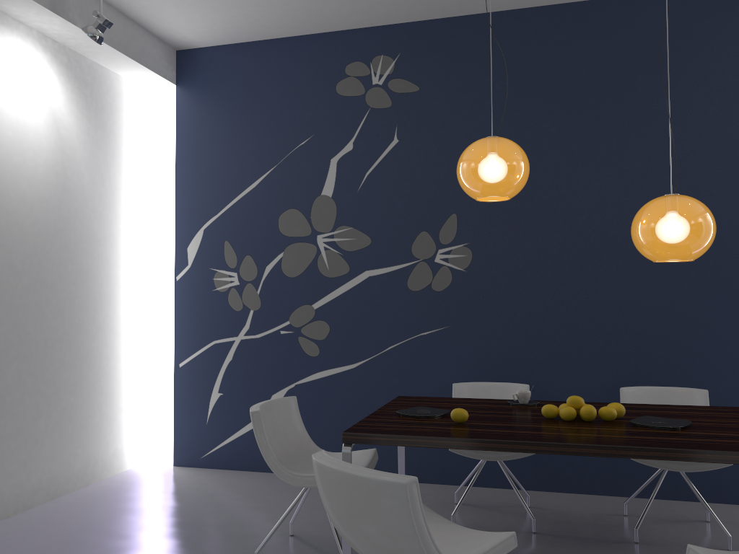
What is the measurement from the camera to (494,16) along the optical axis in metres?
4.75

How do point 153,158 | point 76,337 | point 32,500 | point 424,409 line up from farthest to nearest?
point 153,158, point 76,337, point 32,500, point 424,409

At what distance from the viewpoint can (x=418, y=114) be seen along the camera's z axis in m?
4.87

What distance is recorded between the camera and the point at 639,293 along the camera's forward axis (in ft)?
14.5

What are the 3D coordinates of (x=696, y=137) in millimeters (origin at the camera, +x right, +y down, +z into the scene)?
(2229, -951, 4359)

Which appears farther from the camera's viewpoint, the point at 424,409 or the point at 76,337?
the point at 76,337

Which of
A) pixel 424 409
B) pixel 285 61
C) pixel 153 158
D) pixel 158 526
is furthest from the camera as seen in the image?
pixel 153 158

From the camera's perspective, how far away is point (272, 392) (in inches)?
201

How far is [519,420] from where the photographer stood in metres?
3.01

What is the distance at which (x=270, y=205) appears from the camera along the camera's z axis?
516cm

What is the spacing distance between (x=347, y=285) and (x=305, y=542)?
6.52 ft

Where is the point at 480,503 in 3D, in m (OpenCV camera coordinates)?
(0.75, 1.51, 4.28)

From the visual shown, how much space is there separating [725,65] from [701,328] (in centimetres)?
179

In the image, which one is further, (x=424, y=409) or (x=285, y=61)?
(x=285, y=61)

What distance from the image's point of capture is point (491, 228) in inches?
185

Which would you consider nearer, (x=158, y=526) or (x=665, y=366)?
(x=158, y=526)

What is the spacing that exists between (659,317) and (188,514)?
11.1ft

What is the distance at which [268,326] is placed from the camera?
5.12 metres

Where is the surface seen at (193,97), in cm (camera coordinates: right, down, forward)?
(-149, -152, 539)

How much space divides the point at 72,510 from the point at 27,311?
1.33 metres

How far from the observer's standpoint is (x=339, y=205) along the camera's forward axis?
5011 mm

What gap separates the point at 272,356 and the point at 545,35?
319cm

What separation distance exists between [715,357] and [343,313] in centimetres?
262
